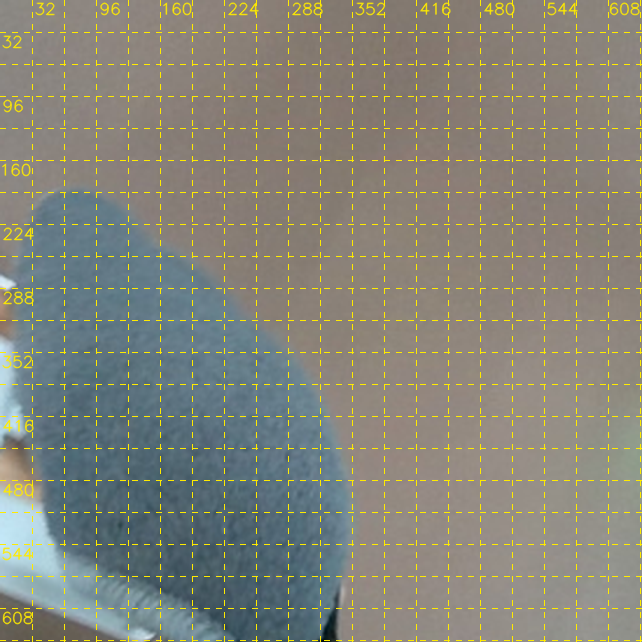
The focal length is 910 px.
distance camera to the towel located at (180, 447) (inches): 5.7
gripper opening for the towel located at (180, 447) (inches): 2.0
